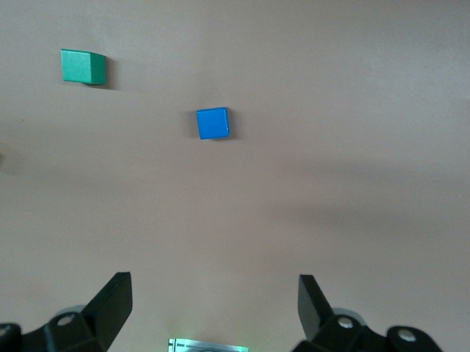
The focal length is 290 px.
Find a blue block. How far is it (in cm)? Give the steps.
Position in the image: (213, 120)
Edges: (211, 108), (215, 138)
Span in pixels = √((215 − 211)² + (138 − 108)²) = 30 px
True span ≈ 4.9 cm
Distance = focal length × true span ÷ span in pixels = 290 × 4.9 ÷ 30 = 47.4 cm
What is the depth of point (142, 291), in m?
0.64
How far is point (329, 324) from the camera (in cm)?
10.5
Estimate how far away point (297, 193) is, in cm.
56.3
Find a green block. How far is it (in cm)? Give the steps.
Position in the image: (82, 66)
Edges: (83, 51), (83, 82)
Span in pixels = 82 − 51 = 31 px
True span ≈ 4.7 cm
Distance = focal length × true span ÷ span in pixels = 290 × 4.7 ÷ 31 = 44.0 cm
